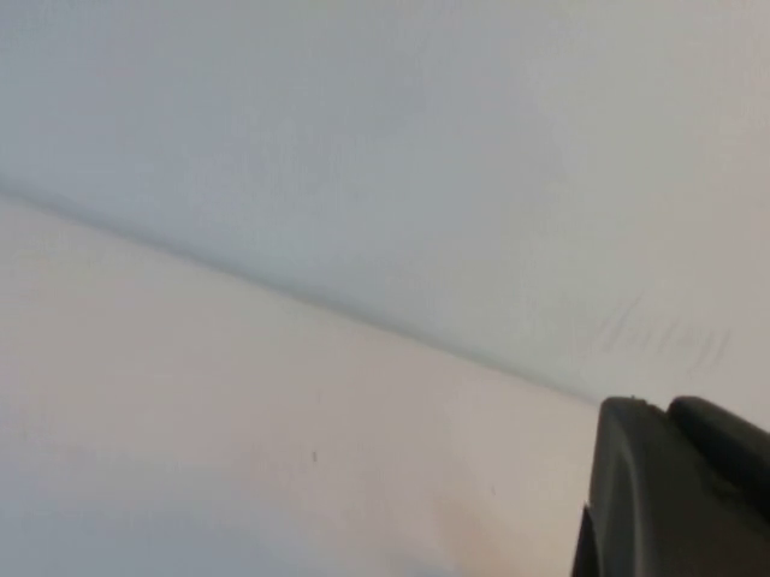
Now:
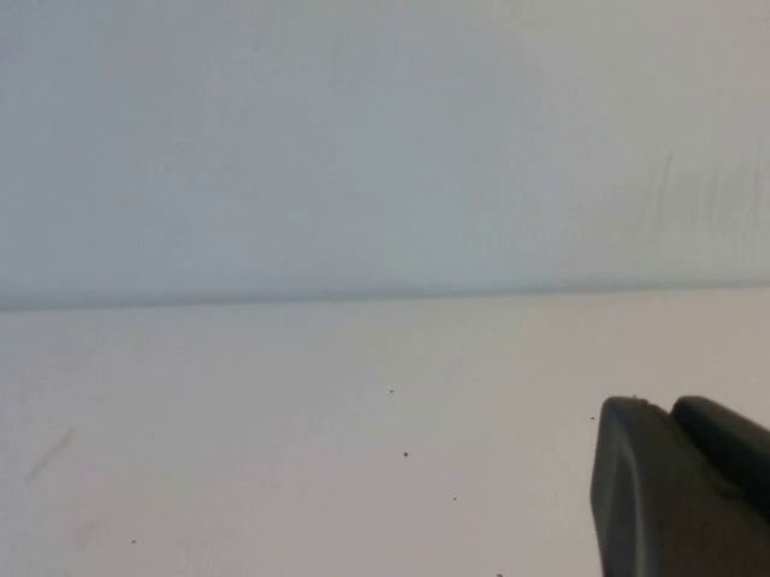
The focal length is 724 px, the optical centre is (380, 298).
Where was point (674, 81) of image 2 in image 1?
[675, 223]
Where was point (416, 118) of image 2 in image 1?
[438, 164]
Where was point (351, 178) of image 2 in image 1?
[357, 195]
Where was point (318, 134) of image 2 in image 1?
[343, 142]
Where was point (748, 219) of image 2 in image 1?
[693, 371]
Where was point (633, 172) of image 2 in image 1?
[609, 290]
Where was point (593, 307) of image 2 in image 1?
[531, 398]
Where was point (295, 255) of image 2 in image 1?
[275, 245]
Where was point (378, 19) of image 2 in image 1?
[439, 62]
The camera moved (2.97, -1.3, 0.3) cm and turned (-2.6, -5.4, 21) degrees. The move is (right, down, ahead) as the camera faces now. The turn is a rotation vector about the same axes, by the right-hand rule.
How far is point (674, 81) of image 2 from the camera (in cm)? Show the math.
In image 1: (675, 223)
Lens distortion: small
Corrected for the turn = (675, 223) rotated by (2.6, 5.4, -21) degrees = (704, 67)
Disparity in x = 704 - 674 = 30 px
Pixels from centre = 704 - 380 = 324 px
Depth = (focal length · move right - pixels from centre · move ahead) / disparity = (724 · 2.97 - 324 · 0.3) / 30 = (2150.28 - 97.2) / 30 = 2053.08 / 30 = 68.4 cm
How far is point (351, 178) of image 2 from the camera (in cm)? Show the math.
In image 1: (357, 195)
Lens distortion: small
Corrected for the turn = (357, 195) rotated by (2.6, 5.4, -21) degrees = (382, 165)
Disparity in x = 382 - 351 = 31 px
Pixels from centre = 382 - 380 = 2 px
Depth = (focal length · move right - pixels from centre · move ahead) / disparity = (724 · 2.97 - 2 · 0.3) / 31 = (2150.28 - 0.6) / 31 = 2149.68 / 31 = 69.3 cm
